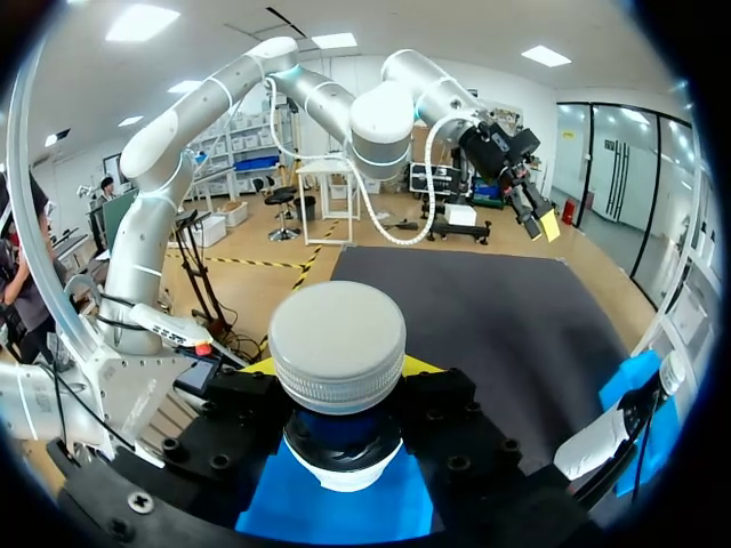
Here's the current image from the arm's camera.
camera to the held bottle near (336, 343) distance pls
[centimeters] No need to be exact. The camera is 7 centimeters from the held bottle near (336, 343).
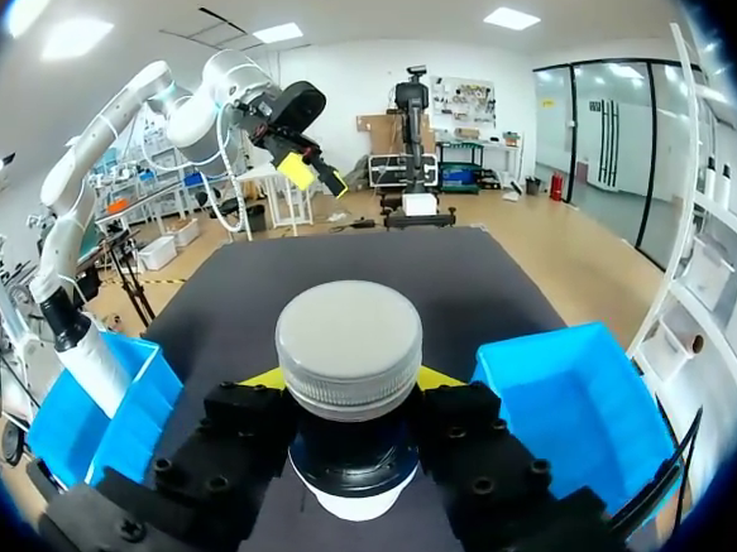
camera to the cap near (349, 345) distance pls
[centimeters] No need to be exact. The camera is 6 centimeters from the cap near (349, 345).
